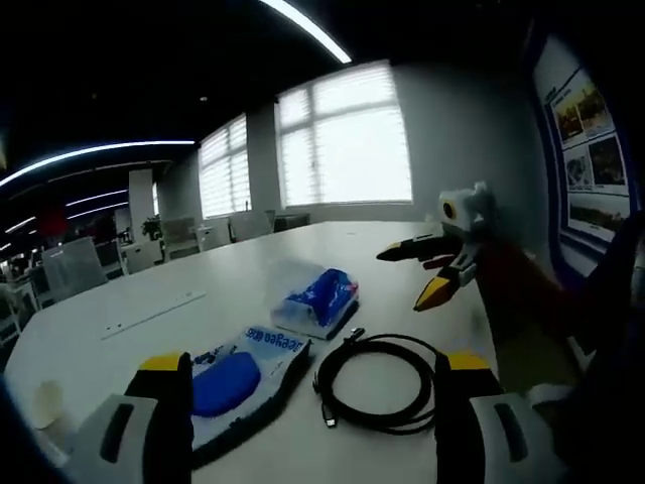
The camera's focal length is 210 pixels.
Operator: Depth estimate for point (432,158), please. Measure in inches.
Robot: 68.3 inches.
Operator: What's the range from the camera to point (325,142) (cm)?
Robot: 237.6 centimetres.
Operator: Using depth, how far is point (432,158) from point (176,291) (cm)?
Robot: 223.8 centimetres.
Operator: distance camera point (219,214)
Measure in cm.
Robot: 390.8 centimetres.
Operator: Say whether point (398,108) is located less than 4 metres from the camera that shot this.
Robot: Yes.
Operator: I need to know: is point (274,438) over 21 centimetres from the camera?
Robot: No.
